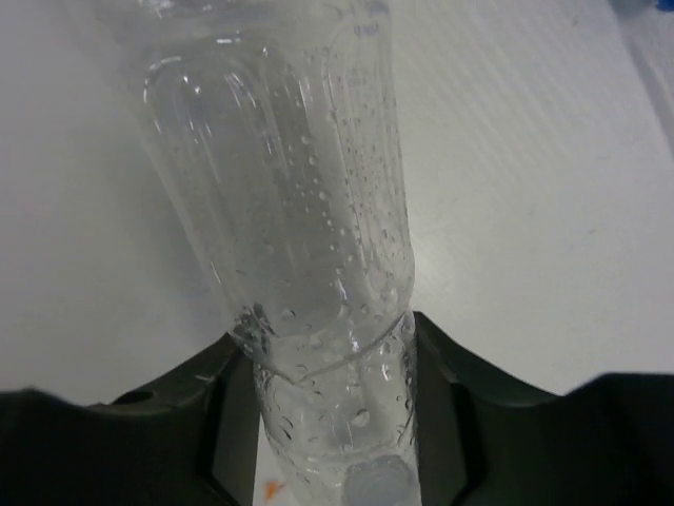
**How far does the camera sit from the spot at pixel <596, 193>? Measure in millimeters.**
192 millimeters.

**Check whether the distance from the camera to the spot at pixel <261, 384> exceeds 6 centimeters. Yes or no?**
Yes.

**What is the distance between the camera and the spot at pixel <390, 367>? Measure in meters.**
0.124 meters.

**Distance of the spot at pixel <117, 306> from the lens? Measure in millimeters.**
179 millimeters.

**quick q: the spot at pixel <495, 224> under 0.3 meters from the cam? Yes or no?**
Yes.

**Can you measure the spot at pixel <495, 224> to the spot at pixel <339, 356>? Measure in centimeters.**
10.9 centimeters.

